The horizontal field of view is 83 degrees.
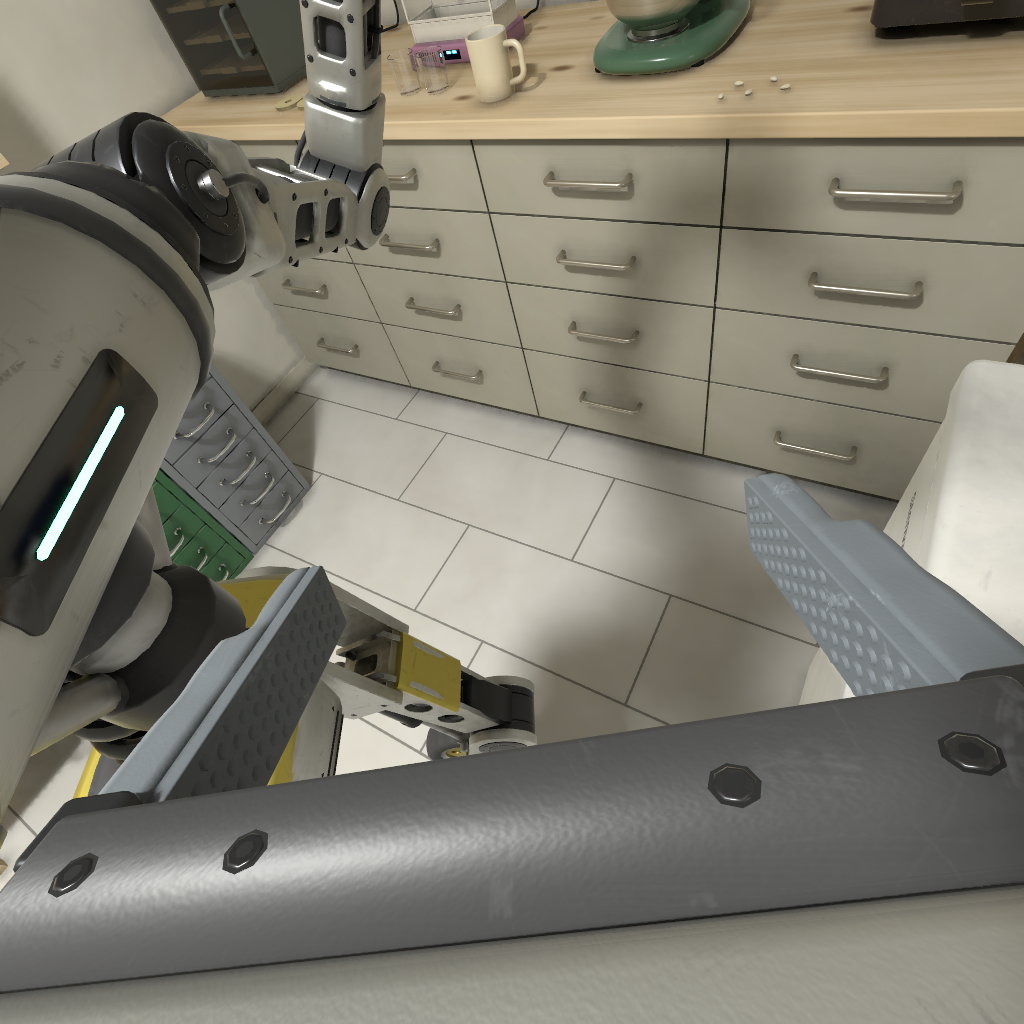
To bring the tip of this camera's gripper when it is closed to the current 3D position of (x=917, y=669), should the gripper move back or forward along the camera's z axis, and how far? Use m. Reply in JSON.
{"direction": "back", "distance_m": 0.075}

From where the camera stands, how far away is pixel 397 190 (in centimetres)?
132.5

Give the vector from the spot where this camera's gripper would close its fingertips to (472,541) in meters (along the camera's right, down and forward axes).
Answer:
(-0.117, 0.072, 1.477)

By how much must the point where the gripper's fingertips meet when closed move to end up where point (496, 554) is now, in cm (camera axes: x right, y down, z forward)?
(-4.8, 10.6, 143.4)

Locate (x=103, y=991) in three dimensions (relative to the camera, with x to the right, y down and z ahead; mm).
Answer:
(-36, 42, 51)

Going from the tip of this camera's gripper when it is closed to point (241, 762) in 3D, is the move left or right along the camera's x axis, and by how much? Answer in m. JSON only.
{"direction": "left", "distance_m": 0.056}

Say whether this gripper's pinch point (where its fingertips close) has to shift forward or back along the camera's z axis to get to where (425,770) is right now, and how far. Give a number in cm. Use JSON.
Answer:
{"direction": "back", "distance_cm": 8.8}

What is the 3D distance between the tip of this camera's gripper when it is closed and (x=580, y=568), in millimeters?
1370

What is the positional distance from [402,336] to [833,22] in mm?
1219

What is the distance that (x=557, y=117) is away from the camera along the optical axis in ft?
3.299

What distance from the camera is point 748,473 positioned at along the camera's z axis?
156.4 centimetres

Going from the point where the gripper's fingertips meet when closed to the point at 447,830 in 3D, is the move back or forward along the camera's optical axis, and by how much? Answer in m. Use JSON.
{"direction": "back", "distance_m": 0.095}

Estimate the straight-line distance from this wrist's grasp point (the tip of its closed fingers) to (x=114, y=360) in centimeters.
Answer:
20.8

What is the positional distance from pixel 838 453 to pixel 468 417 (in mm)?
1104

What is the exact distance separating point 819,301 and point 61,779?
2.072 metres

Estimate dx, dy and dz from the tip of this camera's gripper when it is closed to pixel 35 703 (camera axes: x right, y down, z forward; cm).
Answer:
(-16.8, 5.4, 4.4)

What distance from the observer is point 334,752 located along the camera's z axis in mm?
522

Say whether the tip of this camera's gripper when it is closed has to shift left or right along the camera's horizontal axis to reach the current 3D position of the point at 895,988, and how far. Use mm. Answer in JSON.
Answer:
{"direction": "right", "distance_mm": 20}

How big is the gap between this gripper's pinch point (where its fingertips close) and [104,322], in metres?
0.220

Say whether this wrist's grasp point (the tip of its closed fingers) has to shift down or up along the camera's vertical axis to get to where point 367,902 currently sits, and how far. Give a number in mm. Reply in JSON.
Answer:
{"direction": "down", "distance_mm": 24}
